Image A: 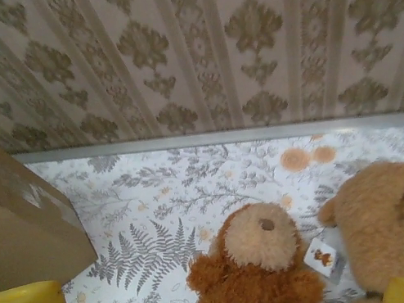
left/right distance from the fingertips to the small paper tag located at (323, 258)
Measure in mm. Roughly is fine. 115 millimetres right
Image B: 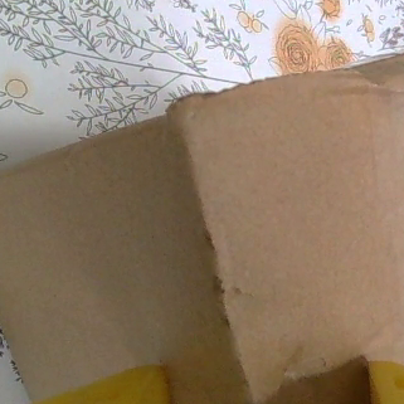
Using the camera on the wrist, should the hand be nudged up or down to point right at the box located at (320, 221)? up
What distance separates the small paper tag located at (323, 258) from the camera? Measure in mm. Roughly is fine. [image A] 356 millimetres
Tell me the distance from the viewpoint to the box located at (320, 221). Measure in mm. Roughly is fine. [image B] 83 millimetres
